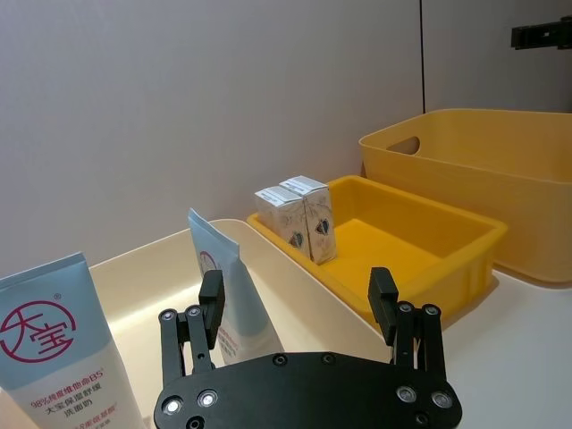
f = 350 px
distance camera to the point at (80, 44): 34 centimeters
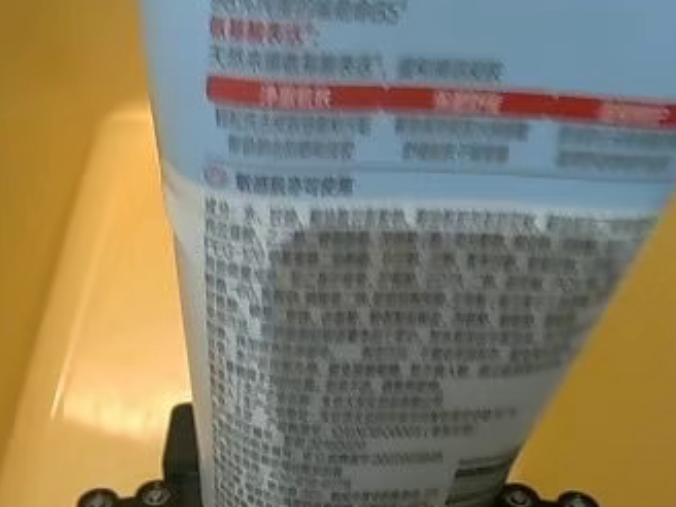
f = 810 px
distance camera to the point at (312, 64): 8 centimeters
